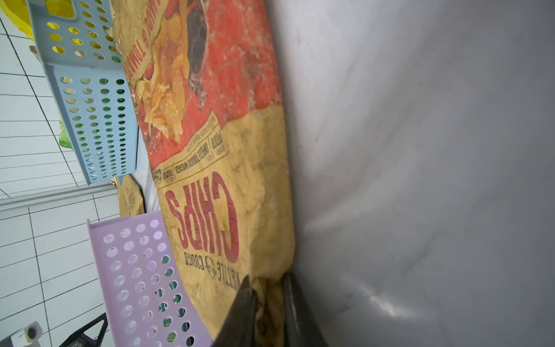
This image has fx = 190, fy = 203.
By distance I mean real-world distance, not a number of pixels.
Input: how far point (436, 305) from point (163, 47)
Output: 0.175 m
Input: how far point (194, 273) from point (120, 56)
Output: 0.248 m
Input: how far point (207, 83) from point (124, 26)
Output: 0.141 m
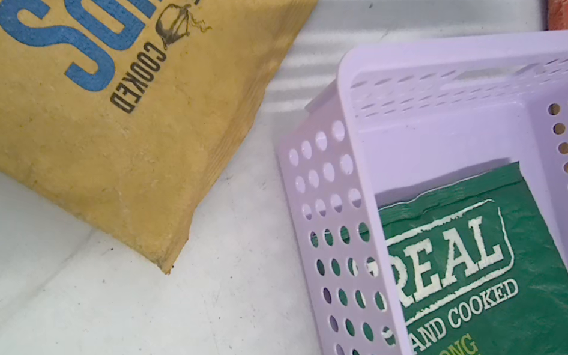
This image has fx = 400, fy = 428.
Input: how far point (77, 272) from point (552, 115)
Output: 0.350 m
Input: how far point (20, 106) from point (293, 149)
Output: 0.135 m
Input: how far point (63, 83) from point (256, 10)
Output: 0.115 m
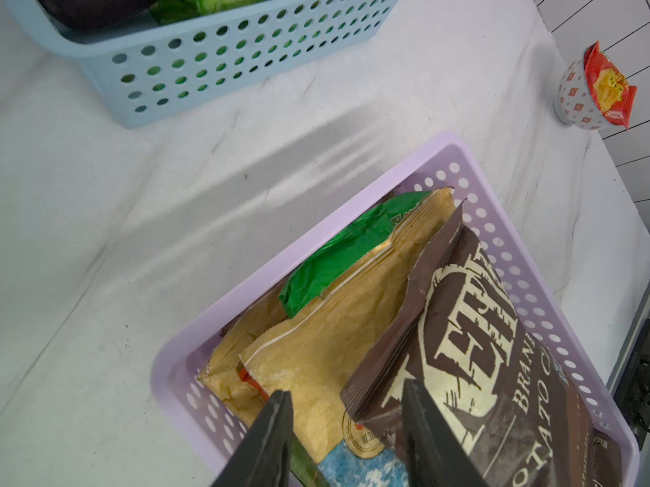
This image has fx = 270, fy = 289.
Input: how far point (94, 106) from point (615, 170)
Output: 0.740 m
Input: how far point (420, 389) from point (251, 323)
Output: 0.124 m
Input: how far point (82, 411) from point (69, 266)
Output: 0.084 m
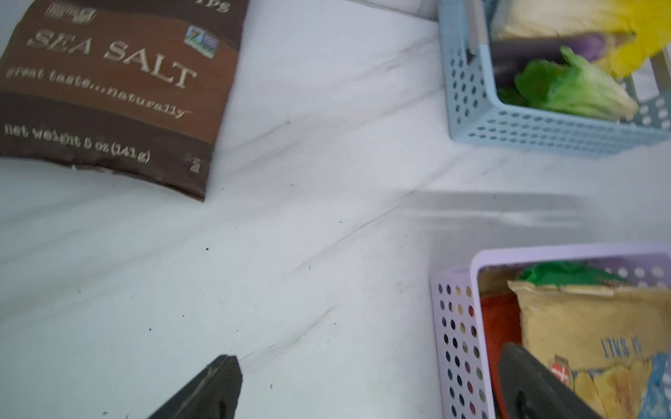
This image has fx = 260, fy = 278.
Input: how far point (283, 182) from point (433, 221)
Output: 0.168 m
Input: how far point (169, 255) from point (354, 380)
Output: 0.195 m
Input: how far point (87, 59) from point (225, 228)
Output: 0.165 m
